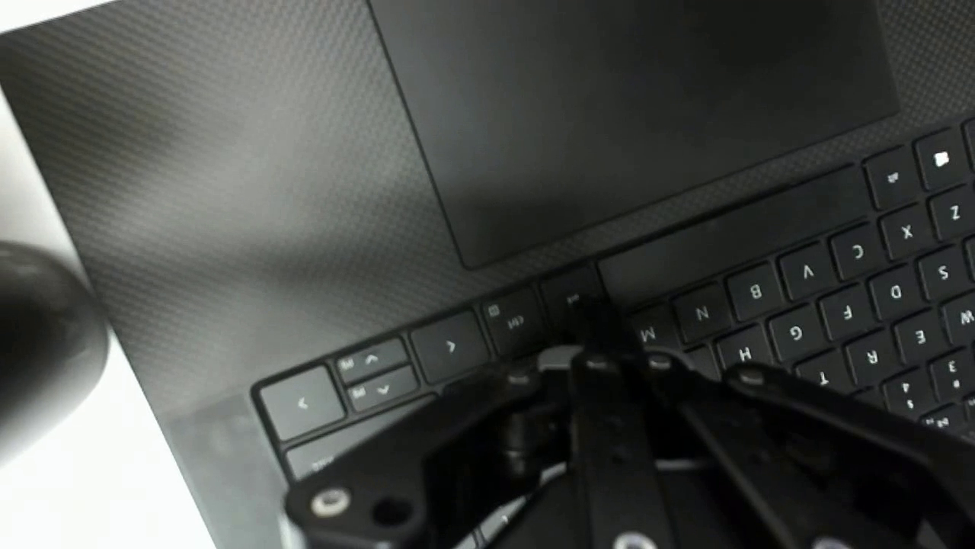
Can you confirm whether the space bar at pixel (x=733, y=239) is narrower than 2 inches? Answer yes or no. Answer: Yes
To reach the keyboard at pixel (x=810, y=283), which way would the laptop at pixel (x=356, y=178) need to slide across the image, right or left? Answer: right
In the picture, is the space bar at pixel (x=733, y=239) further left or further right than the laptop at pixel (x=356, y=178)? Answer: right
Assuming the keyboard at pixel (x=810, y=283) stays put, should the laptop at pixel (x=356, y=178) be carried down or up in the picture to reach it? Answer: down
